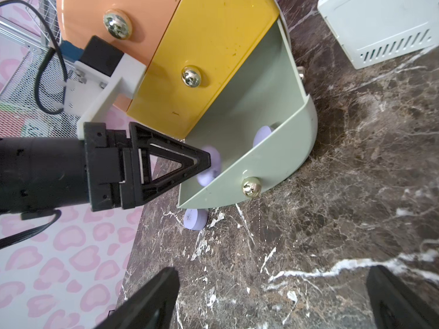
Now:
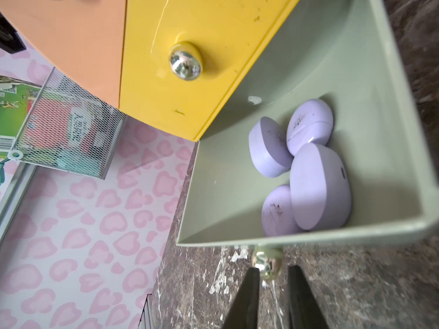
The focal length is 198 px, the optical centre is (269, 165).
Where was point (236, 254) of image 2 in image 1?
[214, 220]
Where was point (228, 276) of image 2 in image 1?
[208, 238]
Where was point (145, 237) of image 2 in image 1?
[106, 250]
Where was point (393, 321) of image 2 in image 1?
[308, 202]
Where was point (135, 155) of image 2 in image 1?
hidden
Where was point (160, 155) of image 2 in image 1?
hidden
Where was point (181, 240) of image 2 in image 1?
[178, 197]
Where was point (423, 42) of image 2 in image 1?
[317, 71]
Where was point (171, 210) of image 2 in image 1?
[134, 221]
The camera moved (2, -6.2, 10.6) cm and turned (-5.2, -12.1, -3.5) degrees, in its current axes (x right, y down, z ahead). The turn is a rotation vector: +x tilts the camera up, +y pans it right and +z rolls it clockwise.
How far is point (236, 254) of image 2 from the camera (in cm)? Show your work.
In image 1: (214, 220)
Lens distortion: small, but non-square pixels can throw off triangulation
Depth ≈ 27.8 cm
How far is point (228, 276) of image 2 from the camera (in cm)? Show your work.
In image 1: (208, 238)
Lens distortion: small, but non-square pixels can throw off triangulation
Depth ≈ 27.8 cm
